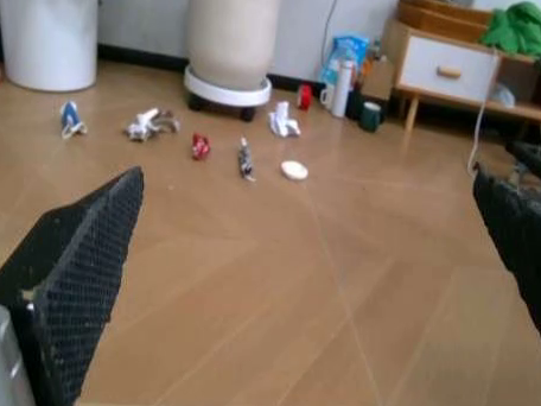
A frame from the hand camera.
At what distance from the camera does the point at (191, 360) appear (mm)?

724 mm

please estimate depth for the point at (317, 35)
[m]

2.064 m

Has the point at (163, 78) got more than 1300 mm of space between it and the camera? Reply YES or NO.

YES

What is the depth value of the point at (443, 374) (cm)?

81.7 cm

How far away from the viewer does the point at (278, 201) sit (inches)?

47.9 in

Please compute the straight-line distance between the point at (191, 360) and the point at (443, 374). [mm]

520 mm

